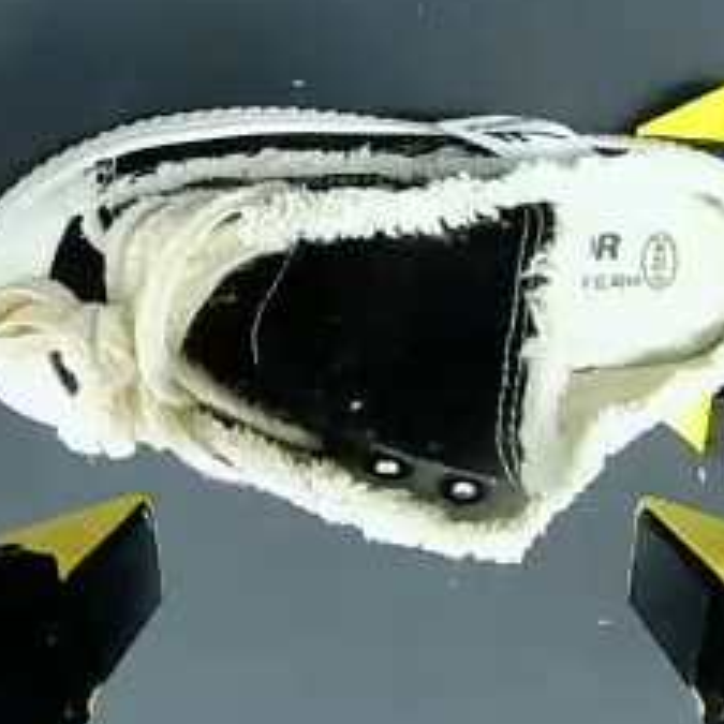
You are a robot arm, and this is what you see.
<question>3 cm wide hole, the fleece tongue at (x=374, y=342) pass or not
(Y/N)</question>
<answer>N</answer>
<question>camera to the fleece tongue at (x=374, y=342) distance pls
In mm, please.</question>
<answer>It's about 135 mm away.</answer>
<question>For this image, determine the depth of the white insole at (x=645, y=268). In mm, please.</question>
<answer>Roughly 198 mm.</answer>
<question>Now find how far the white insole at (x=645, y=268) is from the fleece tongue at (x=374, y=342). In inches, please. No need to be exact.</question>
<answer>Around 4 in, point to point.</answer>
